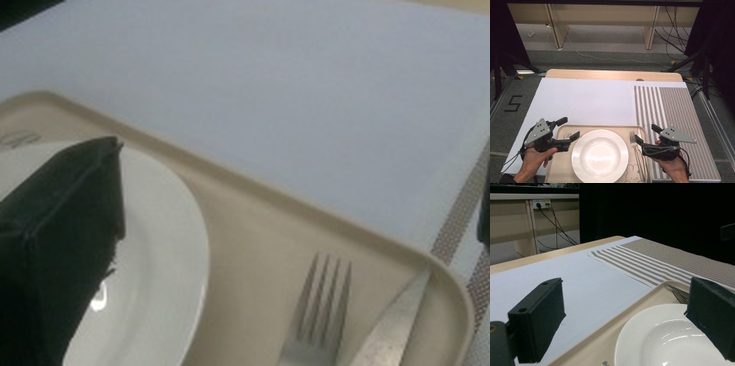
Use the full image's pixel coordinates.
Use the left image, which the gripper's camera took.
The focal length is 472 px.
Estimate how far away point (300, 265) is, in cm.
24.6
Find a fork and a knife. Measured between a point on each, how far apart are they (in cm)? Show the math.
Fork: pixel (315, 314), depth ≈ 22.4 cm
Knife: pixel (384, 334), depth ≈ 21.0 cm
Offset in the image plane ≈ 2.9 cm
Depth offset = 22.4 − 21.0 = 1.4 cm
Total distance = √(offset in the image plane² + depth offset²) = √(2.9² + 1.4²) = 3.2 cm
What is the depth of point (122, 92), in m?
0.396
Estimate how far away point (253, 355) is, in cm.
21.3
